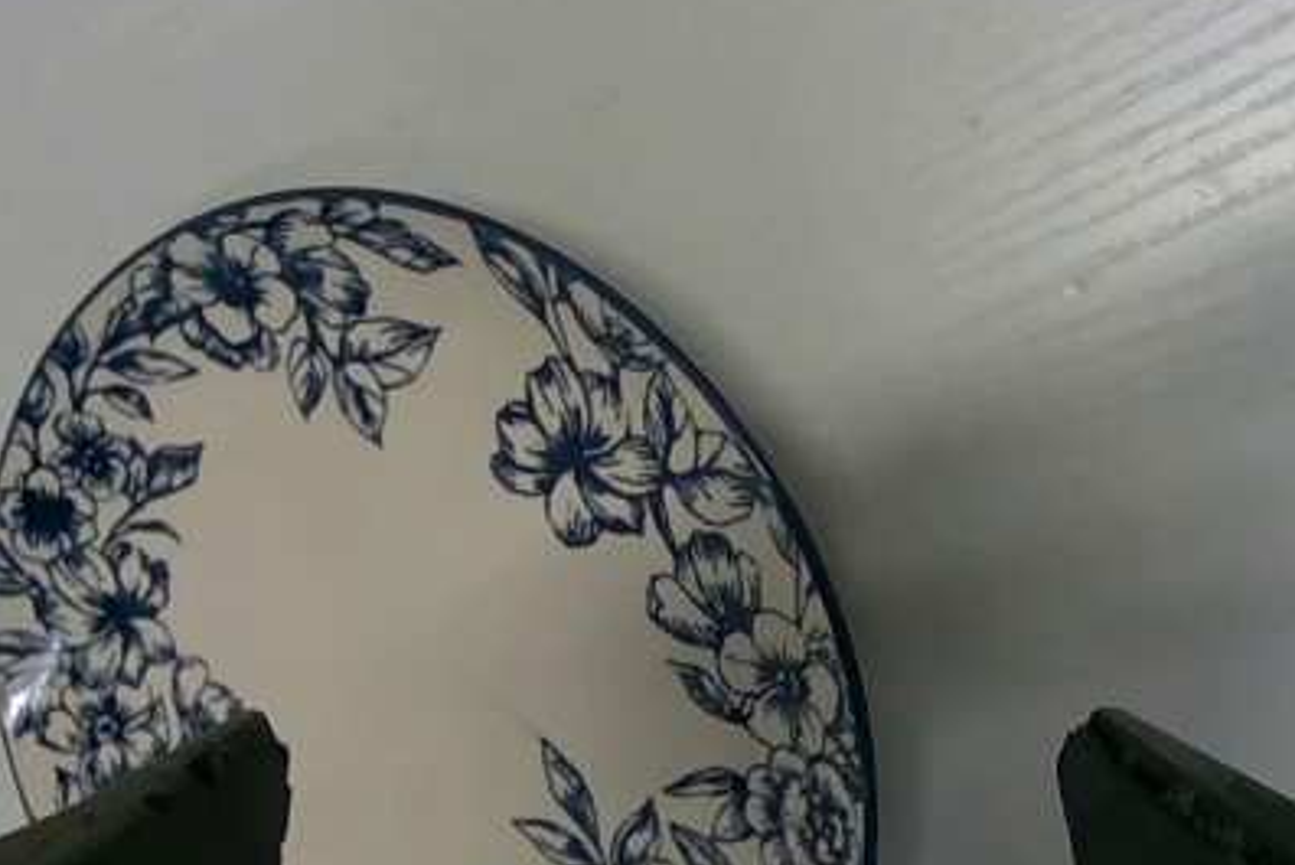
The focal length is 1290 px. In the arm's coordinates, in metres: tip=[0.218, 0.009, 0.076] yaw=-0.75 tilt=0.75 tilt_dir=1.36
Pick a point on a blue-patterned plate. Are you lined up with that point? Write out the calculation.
Blue-patterned plate: pixel (357, 471)
Spot straight below the gripper: (890, 573)
Offset right in the image ≈ -0.110 m
Offset up in the image ≈ 0.012 m
Image right, in the arm's axes = (cos(yaw), sin(yaw)) = (cos(-0.75), sin(-0.75)) = (0.732, -0.682)
Image up, in the arm's axes = (-sin(yaw), cos(yaw)) = (0.682, 0.732)
Move = offset right * image right + offset up * image up = -0.110 * (0.732, -0.682) + 0.012 * (0.682, 0.732) = (-0.072, 0.084) m
New position = tip + move = (0.218, 0.009) + (-0.072, 0.084) = (0.146, 0.093) m
Length of the move = sqrt((-0.072)^2 + 0.084^2) = 0.111 m
Lined up (within 0.02 m)? 0.111 >= 0.02, so no
